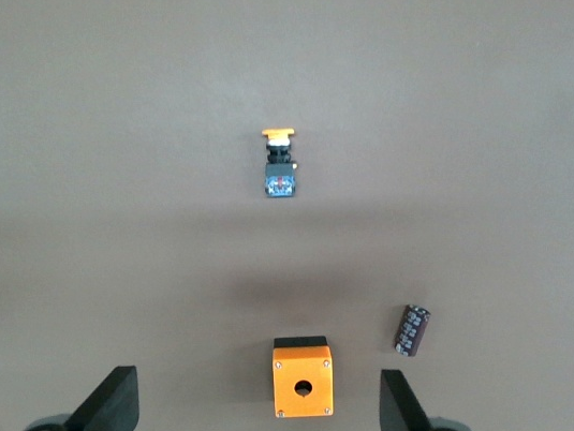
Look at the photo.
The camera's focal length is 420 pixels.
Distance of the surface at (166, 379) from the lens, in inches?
The distance between the lens and the surface at (166, 379) is 22 inches.
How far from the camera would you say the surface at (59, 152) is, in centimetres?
The camera is separated from the surface at (59, 152) by 51 centimetres.
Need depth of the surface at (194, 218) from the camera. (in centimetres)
The distance from the camera to the surface at (194, 218) is 53 centimetres.
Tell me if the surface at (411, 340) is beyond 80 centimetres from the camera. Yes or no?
no
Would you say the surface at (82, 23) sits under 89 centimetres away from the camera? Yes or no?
yes
